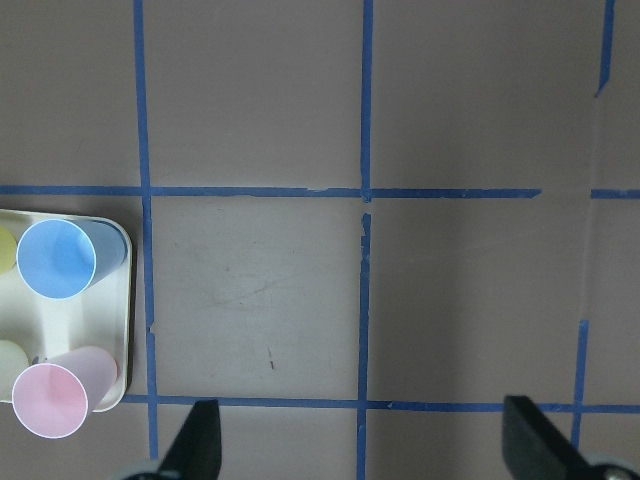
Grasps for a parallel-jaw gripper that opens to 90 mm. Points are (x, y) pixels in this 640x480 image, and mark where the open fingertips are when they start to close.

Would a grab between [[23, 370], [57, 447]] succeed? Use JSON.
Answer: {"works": false, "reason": "slips"}

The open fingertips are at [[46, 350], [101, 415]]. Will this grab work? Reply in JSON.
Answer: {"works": true}

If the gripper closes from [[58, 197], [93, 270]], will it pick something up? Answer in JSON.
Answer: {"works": false, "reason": "finger_hits_object"}

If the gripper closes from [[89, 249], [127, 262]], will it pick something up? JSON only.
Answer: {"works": true}

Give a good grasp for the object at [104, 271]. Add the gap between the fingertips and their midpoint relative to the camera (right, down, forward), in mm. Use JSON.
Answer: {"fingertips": [[81, 207], [122, 281]], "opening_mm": 83, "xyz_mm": [-220, 3, 462]}

